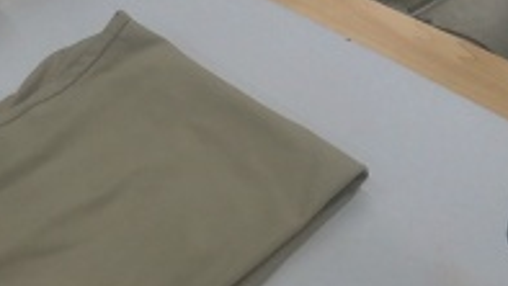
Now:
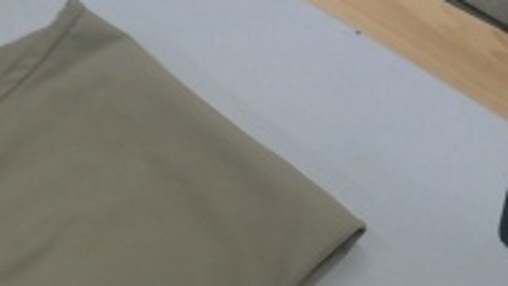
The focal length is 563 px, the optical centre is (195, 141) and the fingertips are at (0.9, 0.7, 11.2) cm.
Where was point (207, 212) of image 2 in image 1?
[242, 163]
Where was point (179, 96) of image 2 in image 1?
[212, 81]
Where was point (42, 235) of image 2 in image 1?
[109, 185]
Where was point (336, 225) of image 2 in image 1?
[345, 167]
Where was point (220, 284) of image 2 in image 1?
[257, 212]
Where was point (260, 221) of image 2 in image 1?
[285, 167]
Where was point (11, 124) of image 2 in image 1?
[77, 106]
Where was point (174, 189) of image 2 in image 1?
[213, 148]
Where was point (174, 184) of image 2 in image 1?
[213, 145]
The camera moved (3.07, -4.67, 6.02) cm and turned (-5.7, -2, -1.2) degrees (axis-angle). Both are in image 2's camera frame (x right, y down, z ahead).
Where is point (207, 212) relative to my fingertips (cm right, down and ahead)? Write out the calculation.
Same point in image 1: (242, 163)
Lens distortion: small
Corrected for the turn = (242, 163) rotated by (5.7, 2, 1.2) degrees = (262, 108)
Parallax in y = 108 - 212 = -104 px
Pixels from centre = 108 - 141 = -33 px
Depth = (focal length * move down - pixels from centre * move ahead) / parallax = (563 * (-4.67) - (-33) * 6.02) / (-104) = (-2629.21 - (-198.66)) / (-104) = -2430.55 / (-104) = 23.4 cm
Right of the camera = (x - centre x) * depth / focal length = (207 - 195) * 23.4 / 563 = 0.5 cm
Down from the camera = (y - centre y) * depth / focal length = (212 - 141) * 23.4 / 563 = 3.0 cm
Offset = (right, down, depth) - fingertips = (0.5, 3.0, 23.4) - (0.9, 0.7, 11.2) = (-0.4, 2.3, 12.2) cm
Between the fingers? no
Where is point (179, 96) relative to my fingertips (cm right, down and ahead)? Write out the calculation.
Same point in image 1: (212, 81)
Lens distortion: small
Corrected for the turn = (212, 81) rotated by (5.7, 2, 1.2) degrees = (234, 24)
Parallax in y = 24 - 96 = -72 px
Pixels from centre = 24 - 141 = -117 px
Depth = (focal length * move down - pixels from centre * move ahead) / parallax = (563 * (-4.67) - (-117) * 6.02) / (-72) = (-2629.21 - (-704.34)) / (-72) = -1924.87 / (-72) = 26.7 cm
Right of the camera = (x - centre x) * depth / focal length = (179 - 195) * 26.7 / 563 = -0.8 cm
Down from the camera = (y - centre y) * depth / focal length = (96 - 141) * 26.7 / 563 = -2.1 cm
Offset = (right, down, depth) - fingertips = (-0.8, -2.1, 26.7) - (0.9, 0.7, 11.2) = (-1.7, -2.8, 15.5) cm
Between the fingers? no
